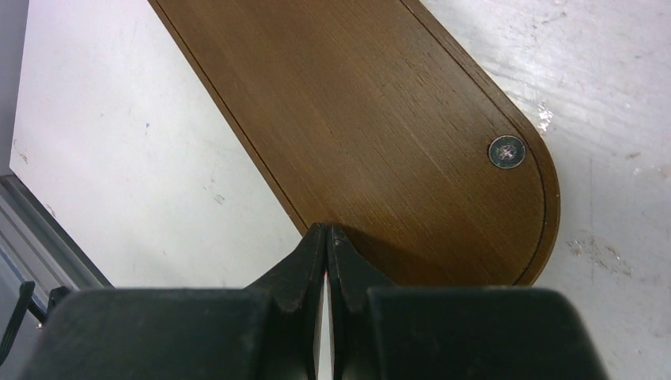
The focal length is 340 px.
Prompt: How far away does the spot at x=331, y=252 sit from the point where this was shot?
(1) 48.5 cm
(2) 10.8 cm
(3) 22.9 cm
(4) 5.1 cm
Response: (2)

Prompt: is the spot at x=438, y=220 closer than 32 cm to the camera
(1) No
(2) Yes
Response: (2)

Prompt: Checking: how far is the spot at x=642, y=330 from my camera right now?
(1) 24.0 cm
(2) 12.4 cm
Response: (2)

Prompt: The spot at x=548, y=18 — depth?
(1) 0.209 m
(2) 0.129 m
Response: (2)

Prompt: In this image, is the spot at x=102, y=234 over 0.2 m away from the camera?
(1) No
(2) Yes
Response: (2)

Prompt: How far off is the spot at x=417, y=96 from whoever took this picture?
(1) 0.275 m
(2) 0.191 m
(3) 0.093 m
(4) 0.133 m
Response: (4)

